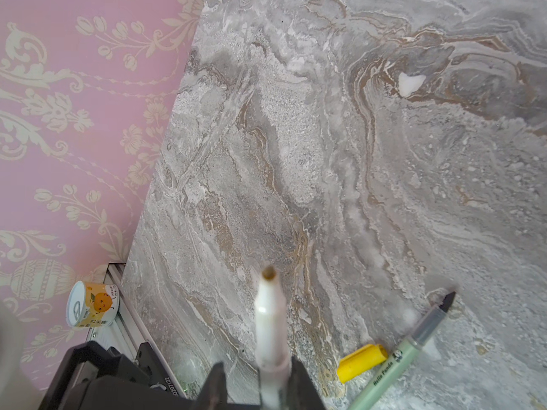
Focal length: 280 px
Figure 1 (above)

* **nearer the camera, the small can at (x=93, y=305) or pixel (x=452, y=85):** Pixel (x=452, y=85)
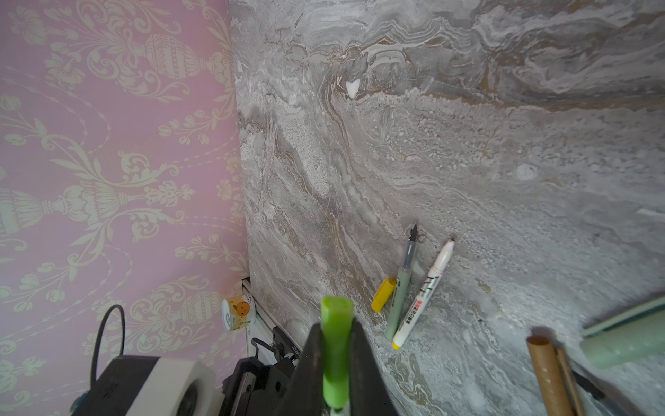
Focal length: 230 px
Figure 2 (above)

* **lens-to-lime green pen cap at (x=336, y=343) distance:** 0.083 m
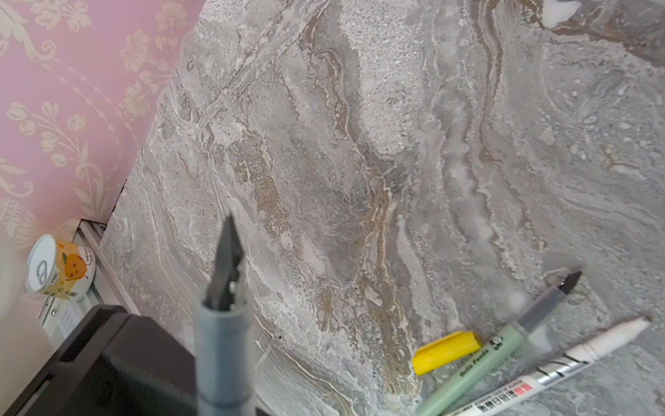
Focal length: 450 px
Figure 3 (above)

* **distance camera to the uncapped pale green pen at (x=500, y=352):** 0.286 m
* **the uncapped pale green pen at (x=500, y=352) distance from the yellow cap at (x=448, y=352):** 0.028 m
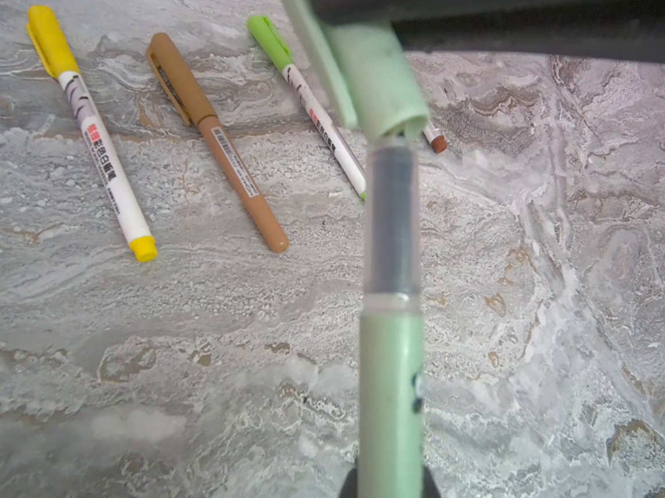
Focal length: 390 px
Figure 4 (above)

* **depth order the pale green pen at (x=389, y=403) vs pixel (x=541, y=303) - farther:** Pixel (x=541, y=303)
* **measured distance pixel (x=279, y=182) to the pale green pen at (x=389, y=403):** 0.189 m
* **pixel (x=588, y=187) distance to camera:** 0.309 m
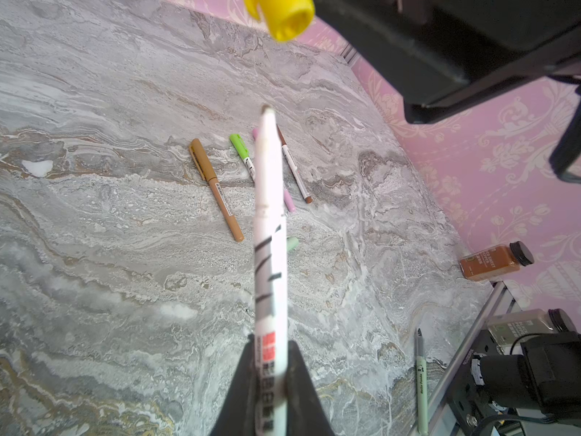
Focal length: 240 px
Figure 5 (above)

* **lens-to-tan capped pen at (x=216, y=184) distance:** 0.296 m
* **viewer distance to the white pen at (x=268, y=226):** 0.073 m
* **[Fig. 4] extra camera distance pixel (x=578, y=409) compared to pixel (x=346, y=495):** 0.144 m
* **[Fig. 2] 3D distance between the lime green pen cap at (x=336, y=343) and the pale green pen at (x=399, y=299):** 0.161 m
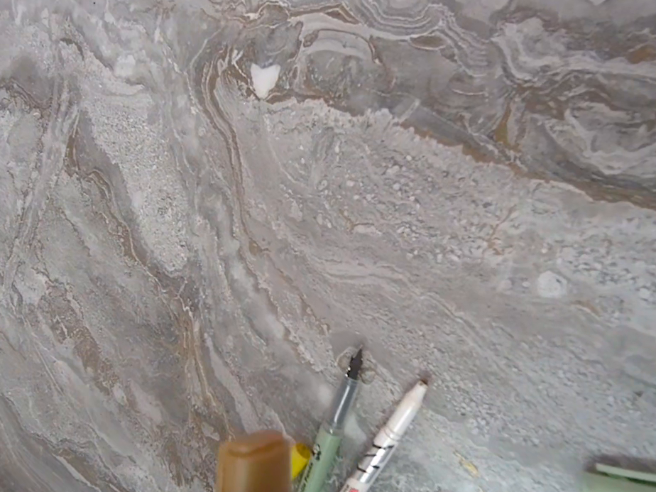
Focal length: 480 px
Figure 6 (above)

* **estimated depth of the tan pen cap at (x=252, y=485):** 0.087 m
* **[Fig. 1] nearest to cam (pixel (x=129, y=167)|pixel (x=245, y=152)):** Pixel (x=245, y=152)
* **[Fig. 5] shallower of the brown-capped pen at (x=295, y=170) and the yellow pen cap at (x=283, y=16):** The yellow pen cap
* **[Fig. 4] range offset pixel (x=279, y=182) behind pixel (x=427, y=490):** 0.159 m
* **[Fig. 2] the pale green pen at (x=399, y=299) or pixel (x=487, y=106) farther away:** The pale green pen at (x=399, y=299)
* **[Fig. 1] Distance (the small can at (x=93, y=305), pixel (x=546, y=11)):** 0.627 m
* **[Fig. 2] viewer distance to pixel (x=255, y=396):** 0.160 m
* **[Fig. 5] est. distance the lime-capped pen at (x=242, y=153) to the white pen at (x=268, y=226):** 0.291 m
